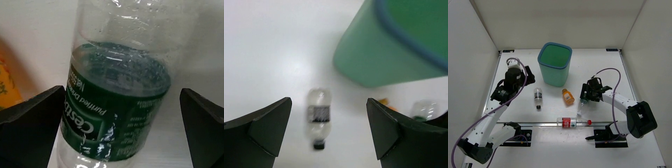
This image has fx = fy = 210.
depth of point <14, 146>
9.2 cm
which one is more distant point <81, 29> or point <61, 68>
point <61, 68>
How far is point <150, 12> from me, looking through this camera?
13.7 cm
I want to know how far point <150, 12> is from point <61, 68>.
9.2 cm
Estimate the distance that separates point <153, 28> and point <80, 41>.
5.8 cm
